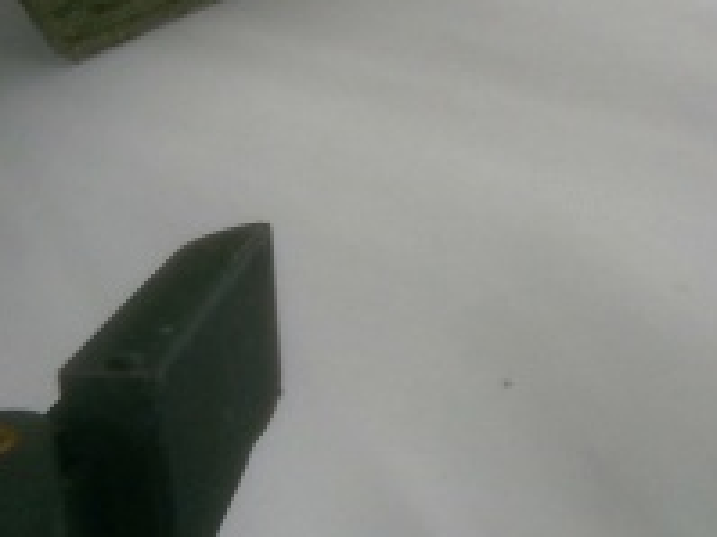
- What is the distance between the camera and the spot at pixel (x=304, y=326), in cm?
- 25.8 centimeters
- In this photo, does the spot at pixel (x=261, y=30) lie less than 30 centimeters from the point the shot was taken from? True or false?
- False
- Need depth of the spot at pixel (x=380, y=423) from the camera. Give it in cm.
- 23.1 centimeters
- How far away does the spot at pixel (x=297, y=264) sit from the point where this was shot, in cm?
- 27.5 centimeters
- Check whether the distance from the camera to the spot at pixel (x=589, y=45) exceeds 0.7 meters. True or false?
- False
